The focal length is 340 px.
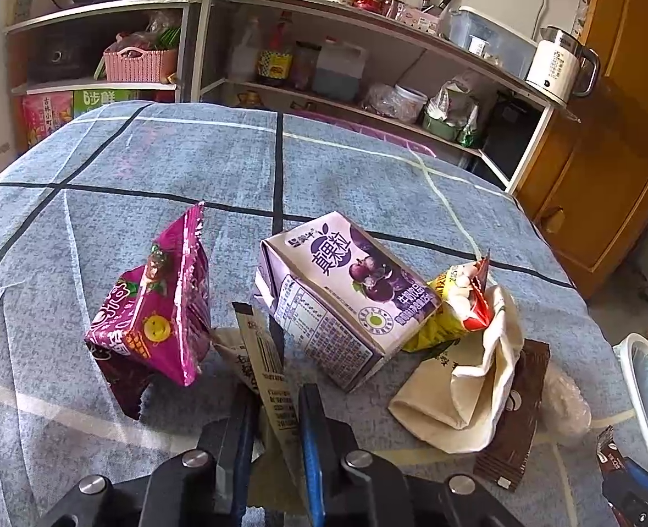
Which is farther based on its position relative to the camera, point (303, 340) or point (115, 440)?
point (303, 340)

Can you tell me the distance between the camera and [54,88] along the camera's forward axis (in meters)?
0.732

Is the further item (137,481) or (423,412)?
(423,412)

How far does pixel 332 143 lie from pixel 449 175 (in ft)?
0.497

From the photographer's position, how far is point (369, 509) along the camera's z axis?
0.189ft

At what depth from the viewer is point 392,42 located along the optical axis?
108.1 cm

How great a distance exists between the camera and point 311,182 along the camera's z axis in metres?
0.274

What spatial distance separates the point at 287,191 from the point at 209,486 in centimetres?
22.0

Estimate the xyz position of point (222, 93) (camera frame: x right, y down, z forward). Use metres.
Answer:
(-0.350, -0.643, 1.107)

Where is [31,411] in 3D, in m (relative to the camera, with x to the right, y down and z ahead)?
(-0.113, 0.055, 0.085)

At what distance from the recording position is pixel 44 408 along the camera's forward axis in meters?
0.088

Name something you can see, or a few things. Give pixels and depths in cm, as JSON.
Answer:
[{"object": "purple drink carton", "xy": [333, 295], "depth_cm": 13.5}, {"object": "brown wrapper", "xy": [517, 416], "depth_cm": 13.6}, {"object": "magenta snack bag", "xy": [157, 317], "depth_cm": 8.8}, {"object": "cream paper bag", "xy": [465, 389], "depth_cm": 12.7}, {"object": "yellow wrapper", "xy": [454, 312], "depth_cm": 15.2}, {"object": "beige sachet wrapper", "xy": [270, 372], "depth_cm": 11.0}]

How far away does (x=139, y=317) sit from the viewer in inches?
3.37

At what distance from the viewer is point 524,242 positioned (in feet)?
1.085

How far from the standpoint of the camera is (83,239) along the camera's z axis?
159 mm

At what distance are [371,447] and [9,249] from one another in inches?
8.72

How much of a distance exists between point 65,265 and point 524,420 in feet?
0.818
